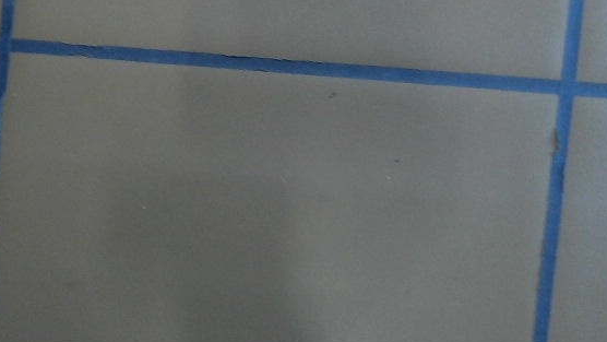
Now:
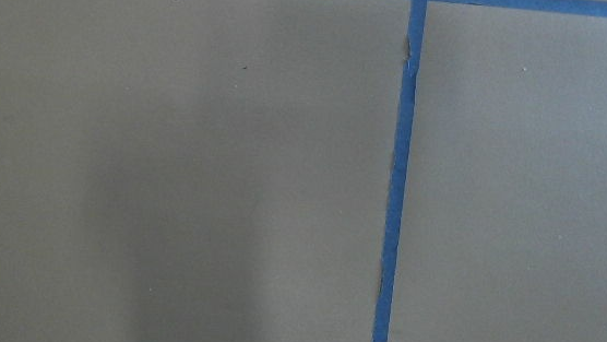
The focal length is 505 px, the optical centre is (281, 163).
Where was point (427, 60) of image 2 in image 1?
[574, 152]
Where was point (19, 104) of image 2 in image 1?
[180, 196]
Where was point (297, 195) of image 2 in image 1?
[449, 281]
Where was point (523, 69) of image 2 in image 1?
out of view
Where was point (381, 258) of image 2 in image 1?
[532, 341]
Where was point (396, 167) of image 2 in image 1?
[546, 254]
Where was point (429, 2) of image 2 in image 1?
[576, 97]
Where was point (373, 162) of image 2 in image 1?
[524, 249]
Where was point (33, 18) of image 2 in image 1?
[194, 115]
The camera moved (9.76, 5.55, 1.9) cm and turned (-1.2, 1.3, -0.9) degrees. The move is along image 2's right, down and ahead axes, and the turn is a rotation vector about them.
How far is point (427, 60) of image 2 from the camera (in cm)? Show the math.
Same point in image 1: (574, 152)
Lens distortion: small
With the camera's turn undone = (574, 152) rotated by (1.2, -1.3, 0.9) degrees = (559, 146)
Shift in x = 559 - 427 = 132 px
Pixels from centre = 559 - 281 = 278 px
Depth = (focal length * move right - pixels from centre * move ahead) / shift = (505 * 9.76 - 278 * 1.9) / 132 = (4928.8 - 528.2) / 132 = 4400.6 / 132 = 33.3 cm
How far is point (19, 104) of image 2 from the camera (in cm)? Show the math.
Same point in image 1: (180, 196)
Lens distortion: small
With the camera's turn undone = (180, 196) rotated by (1.2, -1.3, 0.9) degrees = (168, 184)
Shift in x = 168 - 19 = 149 px
Pixels from centre = 168 - 281 = -113 px
Depth = (focal length * move right - pixels from centre * move ahead) / shift = (505 * 9.76 - (-113) * 1.9) / 149 = (4928.8 - (-214.7)) / 149 = 5143.5 / 149 = 34.5 cm
